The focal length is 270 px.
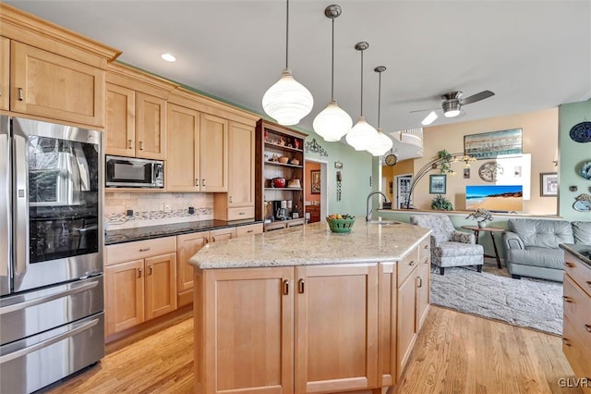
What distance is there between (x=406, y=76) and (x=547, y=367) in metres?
2.85

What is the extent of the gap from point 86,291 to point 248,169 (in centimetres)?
233

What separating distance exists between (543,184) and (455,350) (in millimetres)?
7331

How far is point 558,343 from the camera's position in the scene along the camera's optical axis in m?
2.22

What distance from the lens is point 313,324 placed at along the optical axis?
1.50 metres

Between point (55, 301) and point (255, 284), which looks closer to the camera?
point (255, 284)

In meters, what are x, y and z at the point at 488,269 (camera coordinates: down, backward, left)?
(1.18, -4.35, -3.15)

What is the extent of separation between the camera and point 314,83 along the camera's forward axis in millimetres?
3209

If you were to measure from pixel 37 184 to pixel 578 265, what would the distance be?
132 inches

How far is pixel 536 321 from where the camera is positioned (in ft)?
8.50

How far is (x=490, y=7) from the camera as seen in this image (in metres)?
1.89

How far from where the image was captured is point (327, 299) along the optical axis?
151 centimetres

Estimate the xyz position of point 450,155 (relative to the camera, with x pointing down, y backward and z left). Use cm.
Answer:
(-118, -765, -444)

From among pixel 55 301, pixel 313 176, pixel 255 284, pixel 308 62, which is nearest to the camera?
pixel 255 284

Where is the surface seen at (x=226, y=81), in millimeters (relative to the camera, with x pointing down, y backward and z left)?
(-1376, -3188, 823)

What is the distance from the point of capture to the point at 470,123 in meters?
7.65

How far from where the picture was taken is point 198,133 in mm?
3125

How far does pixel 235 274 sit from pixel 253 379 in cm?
61

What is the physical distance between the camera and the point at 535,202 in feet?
23.5

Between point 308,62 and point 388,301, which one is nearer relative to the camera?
point 388,301

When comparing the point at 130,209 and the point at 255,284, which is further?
the point at 130,209

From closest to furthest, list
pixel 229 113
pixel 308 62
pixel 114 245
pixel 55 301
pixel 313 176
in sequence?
pixel 55 301
pixel 114 245
pixel 308 62
pixel 229 113
pixel 313 176

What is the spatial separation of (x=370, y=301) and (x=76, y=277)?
1.97m
